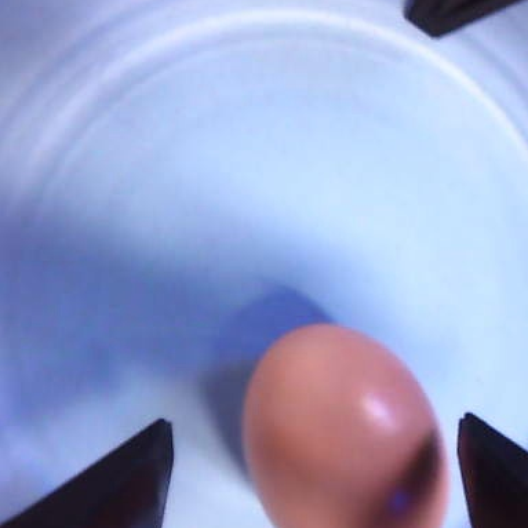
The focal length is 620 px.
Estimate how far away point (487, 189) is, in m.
0.185
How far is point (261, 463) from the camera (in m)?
0.151
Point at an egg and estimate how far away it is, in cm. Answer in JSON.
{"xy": [342, 440], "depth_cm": 14.0}
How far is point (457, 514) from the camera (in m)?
0.179
